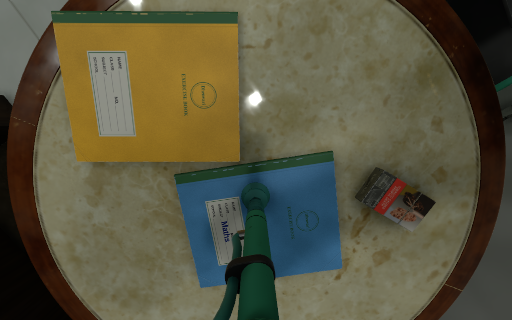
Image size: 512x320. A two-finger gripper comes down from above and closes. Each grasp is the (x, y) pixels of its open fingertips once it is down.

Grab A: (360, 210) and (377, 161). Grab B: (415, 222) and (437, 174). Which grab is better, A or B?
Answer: A

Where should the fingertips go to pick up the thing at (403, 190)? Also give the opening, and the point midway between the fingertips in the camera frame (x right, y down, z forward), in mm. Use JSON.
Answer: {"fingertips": [[374, 220], [409, 174]], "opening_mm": 66, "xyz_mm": [161, 45, 237]}

